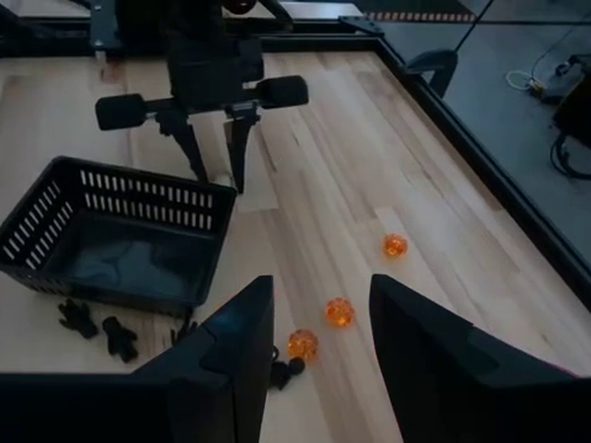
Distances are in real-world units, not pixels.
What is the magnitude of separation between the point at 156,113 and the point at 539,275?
39.1 centimetres

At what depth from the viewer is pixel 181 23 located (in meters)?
0.319

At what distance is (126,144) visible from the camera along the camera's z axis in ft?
1.395

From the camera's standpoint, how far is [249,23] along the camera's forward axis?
618mm

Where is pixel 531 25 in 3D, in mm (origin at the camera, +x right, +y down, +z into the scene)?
(1867, -1557, 3215)

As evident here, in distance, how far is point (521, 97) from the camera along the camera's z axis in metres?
2.388

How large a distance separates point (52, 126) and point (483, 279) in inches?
18.58

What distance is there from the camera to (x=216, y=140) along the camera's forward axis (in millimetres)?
453

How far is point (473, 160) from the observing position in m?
0.491

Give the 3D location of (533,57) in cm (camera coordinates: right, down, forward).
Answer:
(164.5, -113.6, 280.3)

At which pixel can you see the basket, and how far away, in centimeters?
(112, 234), 34.5 centimeters

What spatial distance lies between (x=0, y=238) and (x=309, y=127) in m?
0.343

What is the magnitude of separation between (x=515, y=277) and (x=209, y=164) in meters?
0.326

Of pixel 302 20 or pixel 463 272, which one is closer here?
pixel 463 272

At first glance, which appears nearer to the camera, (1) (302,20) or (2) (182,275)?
(2) (182,275)

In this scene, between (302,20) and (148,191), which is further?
(302,20)

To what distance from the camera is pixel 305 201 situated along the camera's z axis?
1.349ft

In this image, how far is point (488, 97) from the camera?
2.332 meters
